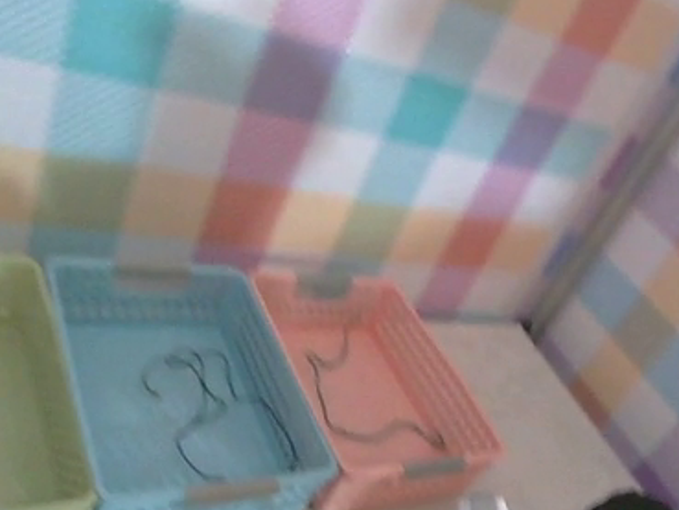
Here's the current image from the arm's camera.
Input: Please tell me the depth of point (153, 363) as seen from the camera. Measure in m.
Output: 0.784 meters.
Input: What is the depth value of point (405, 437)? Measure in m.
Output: 0.830 meters.
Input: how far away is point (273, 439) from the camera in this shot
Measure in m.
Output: 0.741 meters.
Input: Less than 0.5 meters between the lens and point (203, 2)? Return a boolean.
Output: False
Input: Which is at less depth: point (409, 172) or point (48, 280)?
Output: Point (48, 280).
